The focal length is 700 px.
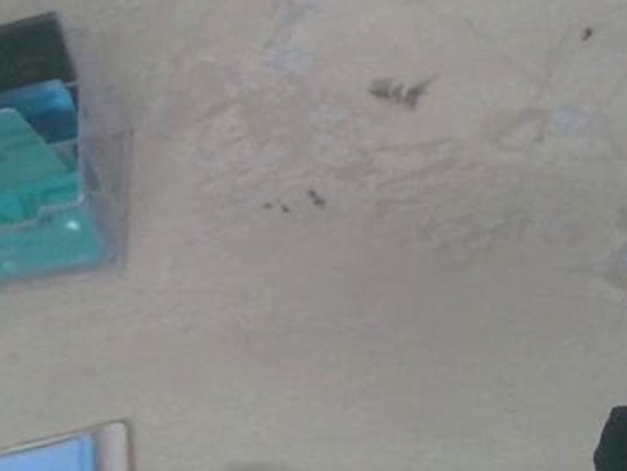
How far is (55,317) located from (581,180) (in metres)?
0.26

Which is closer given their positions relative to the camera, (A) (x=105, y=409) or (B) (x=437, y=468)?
(B) (x=437, y=468)

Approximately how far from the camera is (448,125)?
0.36 m

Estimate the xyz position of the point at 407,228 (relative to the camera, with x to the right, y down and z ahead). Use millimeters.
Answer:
(44, -4, 335)

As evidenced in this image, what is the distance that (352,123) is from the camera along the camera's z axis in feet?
1.21

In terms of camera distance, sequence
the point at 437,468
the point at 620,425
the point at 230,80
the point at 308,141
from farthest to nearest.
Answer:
the point at 230,80 > the point at 308,141 > the point at 437,468 > the point at 620,425

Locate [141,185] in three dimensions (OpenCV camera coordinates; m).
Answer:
(-0.095, -0.027, 0.379)

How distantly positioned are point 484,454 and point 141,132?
246mm

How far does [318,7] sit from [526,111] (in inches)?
5.53

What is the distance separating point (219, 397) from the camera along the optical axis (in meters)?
0.32

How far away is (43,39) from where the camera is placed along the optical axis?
34.7 centimetres

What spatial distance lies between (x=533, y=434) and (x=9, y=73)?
0.30 meters

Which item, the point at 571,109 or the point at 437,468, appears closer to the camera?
the point at 437,468

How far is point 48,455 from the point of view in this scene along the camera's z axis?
0.31m

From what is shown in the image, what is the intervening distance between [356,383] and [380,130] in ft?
0.43

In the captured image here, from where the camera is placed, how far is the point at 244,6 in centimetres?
42.7

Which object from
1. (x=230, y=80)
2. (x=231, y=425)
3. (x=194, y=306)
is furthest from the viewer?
(x=230, y=80)

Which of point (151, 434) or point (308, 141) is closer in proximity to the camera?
point (151, 434)

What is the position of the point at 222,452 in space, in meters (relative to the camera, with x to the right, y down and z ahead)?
(-0.039, 0.093, 0.304)

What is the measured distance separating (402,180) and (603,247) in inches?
3.68

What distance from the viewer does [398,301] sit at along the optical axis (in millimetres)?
319

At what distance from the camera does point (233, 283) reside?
0.34 meters

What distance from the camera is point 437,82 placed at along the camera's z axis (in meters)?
0.37
